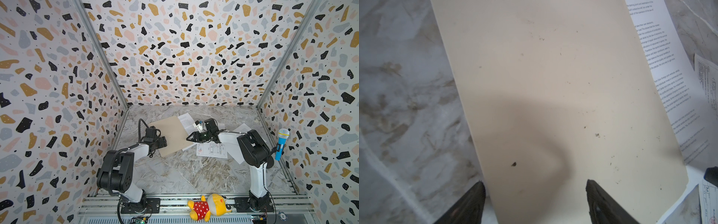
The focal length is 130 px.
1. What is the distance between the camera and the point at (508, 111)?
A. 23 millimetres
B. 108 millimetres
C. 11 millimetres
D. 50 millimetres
B.
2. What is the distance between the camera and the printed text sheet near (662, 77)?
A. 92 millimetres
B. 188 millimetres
B.
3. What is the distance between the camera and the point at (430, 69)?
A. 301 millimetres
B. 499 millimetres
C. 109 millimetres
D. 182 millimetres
C.
